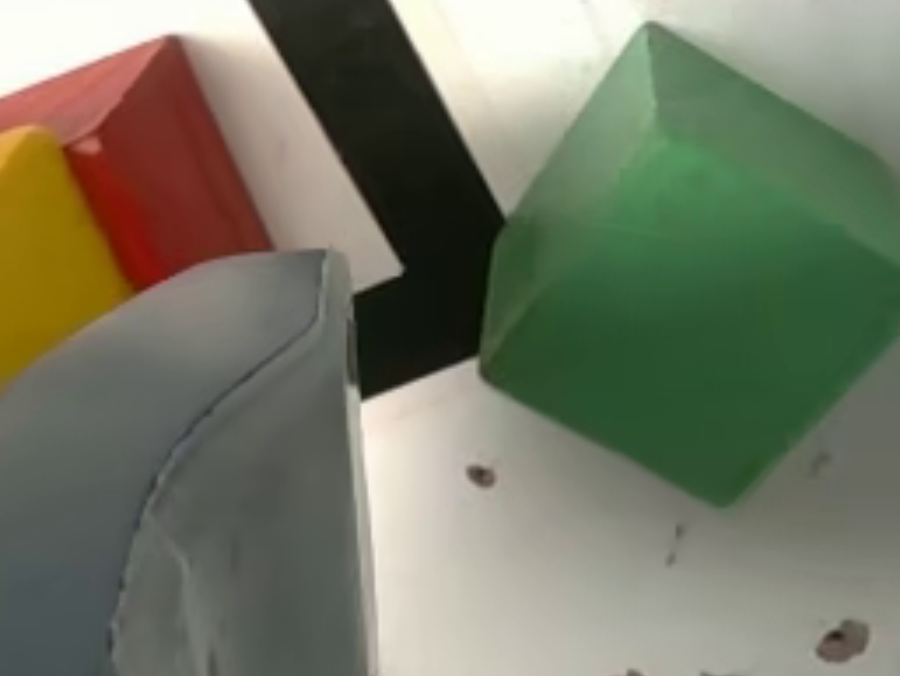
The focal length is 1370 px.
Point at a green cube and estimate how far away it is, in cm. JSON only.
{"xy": [712, 257], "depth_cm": 16.0}
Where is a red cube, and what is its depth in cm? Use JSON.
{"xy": [127, 117], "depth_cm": 17.6}
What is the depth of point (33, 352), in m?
0.150
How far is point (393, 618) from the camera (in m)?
0.253
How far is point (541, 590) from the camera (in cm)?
24.4
